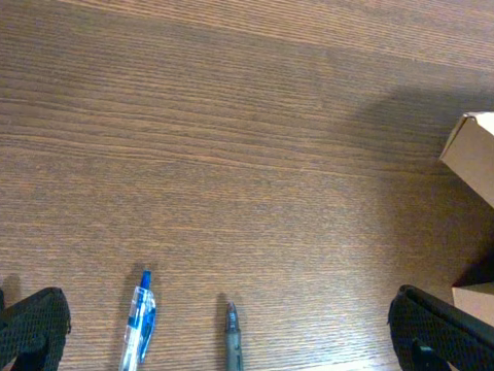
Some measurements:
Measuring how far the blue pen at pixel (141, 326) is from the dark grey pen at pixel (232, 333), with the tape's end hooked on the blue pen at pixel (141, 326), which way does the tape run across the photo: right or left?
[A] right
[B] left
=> A
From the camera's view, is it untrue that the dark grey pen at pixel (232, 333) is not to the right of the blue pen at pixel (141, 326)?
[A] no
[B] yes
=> B
